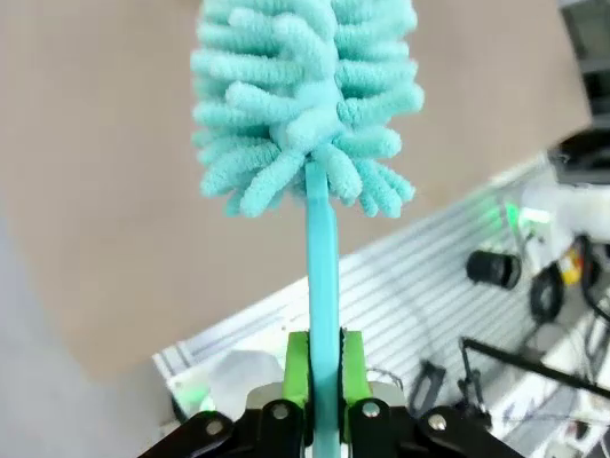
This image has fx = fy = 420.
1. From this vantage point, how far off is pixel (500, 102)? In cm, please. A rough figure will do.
71 cm
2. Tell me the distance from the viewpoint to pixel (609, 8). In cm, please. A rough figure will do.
216 cm
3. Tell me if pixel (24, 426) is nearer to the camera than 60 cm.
No
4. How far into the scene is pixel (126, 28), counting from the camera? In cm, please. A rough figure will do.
46 cm
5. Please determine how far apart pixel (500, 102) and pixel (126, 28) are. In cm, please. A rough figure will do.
65 cm
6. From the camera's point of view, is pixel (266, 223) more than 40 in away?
No
